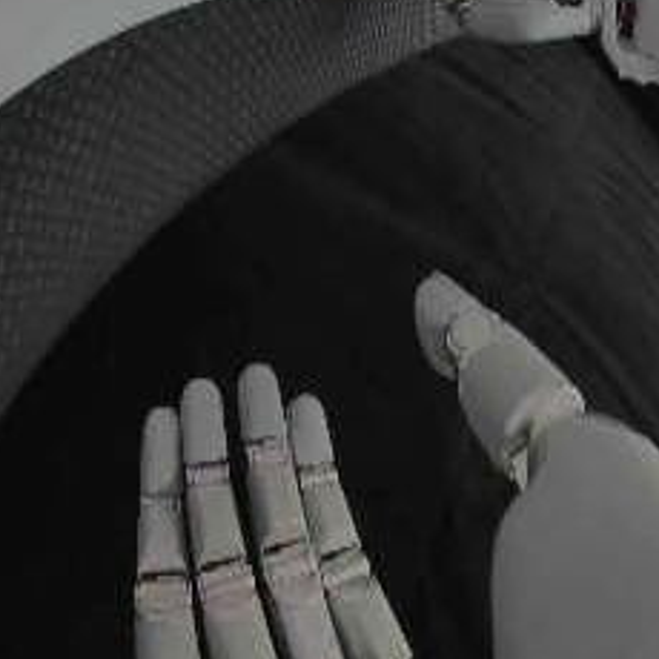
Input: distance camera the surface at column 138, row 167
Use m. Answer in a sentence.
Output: The camera is separated from the surface at column 138, row 167 by 0.23 metres.
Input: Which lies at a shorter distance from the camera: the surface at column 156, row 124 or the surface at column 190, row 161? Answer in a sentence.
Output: In the depth comparison of the surface at column 156, row 124 and the surface at column 190, row 161, the closer one is the surface at column 156, row 124.
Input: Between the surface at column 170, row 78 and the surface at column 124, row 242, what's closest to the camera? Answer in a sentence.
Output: Weighing the surface at column 170, row 78 against the surface at column 124, row 242 for camera distance, the nearer is the surface at column 170, row 78.
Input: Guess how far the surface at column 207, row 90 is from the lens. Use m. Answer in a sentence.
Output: The estimated depth of the surface at column 207, row 90 from the camera is 0.25 metres.
